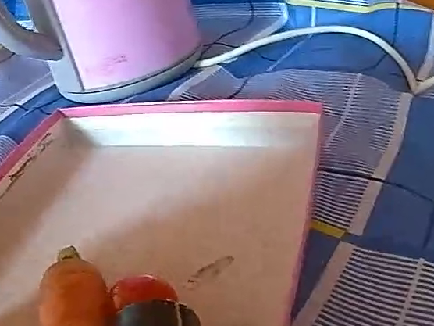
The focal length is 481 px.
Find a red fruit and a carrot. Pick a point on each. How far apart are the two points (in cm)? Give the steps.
Red fruit: pixel (144, 288), depth ≈ 19.1 cm
Carrot: pixel (71, 305), depth ≈ 18.8 cm
Difference across the image ≈ 2.9 cm
Depth difference = 19.1 − 18.8 = 0.3 cm
Straight-line distance = √(difference across the image² + depth difference²) = √(2.9² + 0.3²) = 2.9 cm
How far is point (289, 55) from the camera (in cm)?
38.8
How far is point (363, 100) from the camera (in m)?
0.30
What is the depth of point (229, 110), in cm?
28.3
